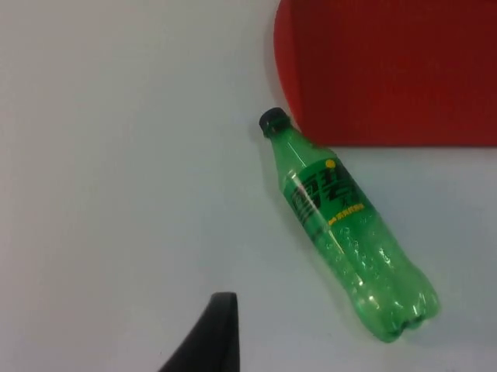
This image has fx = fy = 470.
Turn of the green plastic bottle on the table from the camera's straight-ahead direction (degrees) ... 34
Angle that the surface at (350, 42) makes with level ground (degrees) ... 3
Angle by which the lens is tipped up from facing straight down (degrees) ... 31
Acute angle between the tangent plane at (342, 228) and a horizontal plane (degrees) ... 22
